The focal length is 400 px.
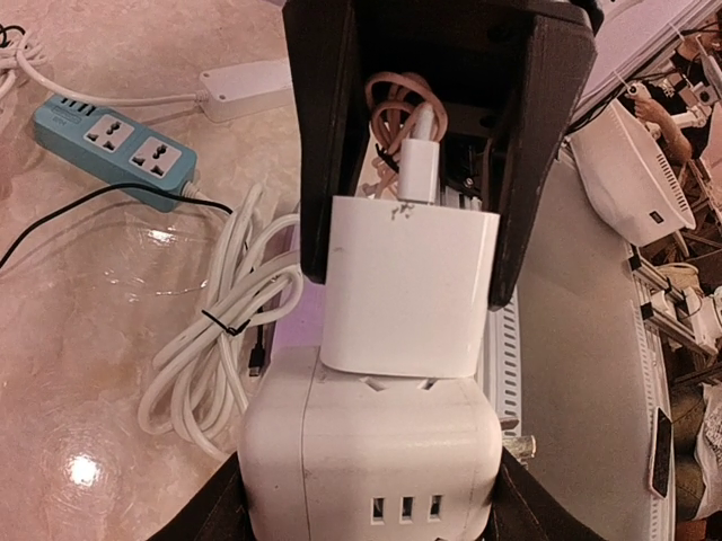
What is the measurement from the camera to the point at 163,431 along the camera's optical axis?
0.231 metres

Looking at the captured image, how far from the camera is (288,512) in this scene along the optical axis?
0.244 feet

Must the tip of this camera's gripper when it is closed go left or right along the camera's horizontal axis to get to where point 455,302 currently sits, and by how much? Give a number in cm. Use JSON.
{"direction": "right", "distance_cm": 2.0}

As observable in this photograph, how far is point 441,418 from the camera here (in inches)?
3.08

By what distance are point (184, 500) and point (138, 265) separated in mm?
174

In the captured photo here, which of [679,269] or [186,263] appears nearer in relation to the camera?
[186,263]

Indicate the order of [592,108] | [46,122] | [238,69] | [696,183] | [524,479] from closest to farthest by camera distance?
[524,479]
[46,122]
[238,69]
[592,108]
[696,183]

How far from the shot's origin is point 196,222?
309 millimetres

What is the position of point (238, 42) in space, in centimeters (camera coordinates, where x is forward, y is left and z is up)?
(43.2, 15.6, 29.0)

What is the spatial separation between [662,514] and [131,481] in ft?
2.416

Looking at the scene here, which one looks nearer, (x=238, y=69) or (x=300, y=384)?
(x=300, y=384)

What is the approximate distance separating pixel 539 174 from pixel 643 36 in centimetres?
71.7

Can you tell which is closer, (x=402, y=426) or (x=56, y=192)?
(x=402, y=426)

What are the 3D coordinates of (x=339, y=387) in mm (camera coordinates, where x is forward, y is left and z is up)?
(91, 5, -27)

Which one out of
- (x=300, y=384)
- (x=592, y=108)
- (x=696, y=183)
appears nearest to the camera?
(x=300, y=384)

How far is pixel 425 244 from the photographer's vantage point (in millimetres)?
89

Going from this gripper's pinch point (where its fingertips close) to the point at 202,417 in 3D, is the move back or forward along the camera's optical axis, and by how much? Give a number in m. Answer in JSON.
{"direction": "forward", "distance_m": 0.154}

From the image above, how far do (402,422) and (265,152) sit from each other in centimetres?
34.7

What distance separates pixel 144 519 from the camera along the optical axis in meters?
0.198

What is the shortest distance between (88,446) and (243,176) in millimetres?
261

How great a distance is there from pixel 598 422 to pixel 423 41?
522 mm

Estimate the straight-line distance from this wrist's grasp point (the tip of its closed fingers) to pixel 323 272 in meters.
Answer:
0.052

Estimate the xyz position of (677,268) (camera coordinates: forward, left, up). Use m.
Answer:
(1.281, -1.295, 0.010)

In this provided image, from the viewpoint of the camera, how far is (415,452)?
0.242 feet

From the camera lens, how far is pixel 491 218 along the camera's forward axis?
0.290 feet

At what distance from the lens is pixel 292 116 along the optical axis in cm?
41.3

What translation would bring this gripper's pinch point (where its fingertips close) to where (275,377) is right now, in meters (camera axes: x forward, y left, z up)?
(0.002, 0.023, 0.024)
